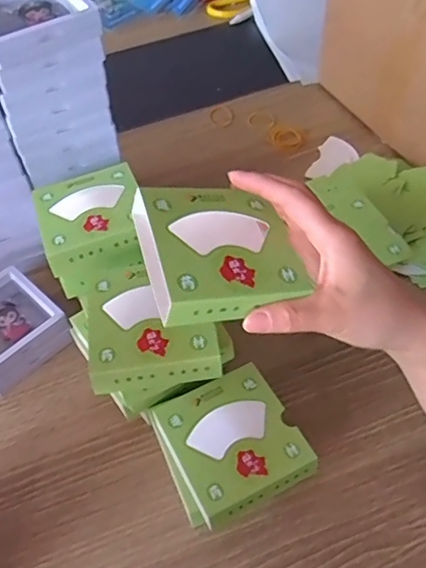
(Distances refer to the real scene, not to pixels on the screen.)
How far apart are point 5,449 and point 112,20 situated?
73.4 cm

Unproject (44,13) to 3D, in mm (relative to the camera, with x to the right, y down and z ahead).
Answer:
(-135, -216, 423)

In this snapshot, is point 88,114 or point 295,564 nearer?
point 295,564

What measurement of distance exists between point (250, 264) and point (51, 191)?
22.8 centimetres

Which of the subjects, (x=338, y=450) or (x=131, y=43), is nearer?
(x=338, y=450)

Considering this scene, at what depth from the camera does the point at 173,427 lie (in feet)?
1.306

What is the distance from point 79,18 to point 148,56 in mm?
517

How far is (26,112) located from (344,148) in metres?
0.393

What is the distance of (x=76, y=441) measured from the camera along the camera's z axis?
1.458 feet

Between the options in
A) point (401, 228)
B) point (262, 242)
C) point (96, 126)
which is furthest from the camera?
point (401, 228)

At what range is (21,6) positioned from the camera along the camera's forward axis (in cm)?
43.3

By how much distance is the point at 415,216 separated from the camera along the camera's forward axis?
56.0cm

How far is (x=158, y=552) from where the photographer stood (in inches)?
15.44

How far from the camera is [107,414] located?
455 millimetres

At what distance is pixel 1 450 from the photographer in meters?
0.440

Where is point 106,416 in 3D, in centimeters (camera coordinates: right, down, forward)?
(-9.3, 11.6, 45.5)

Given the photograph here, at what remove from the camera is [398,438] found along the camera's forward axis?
1.465 feet

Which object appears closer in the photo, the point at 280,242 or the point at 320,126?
the point at 280,242

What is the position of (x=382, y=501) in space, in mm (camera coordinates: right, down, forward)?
(129, 167, 415)

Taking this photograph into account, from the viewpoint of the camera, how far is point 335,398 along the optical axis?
468mm

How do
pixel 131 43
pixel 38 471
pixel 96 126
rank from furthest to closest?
1. pixel 131 43
2. pixel 96 126
3. pixel 38 471

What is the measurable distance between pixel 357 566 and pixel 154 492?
0.158 meters

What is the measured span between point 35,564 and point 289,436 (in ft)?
0.693
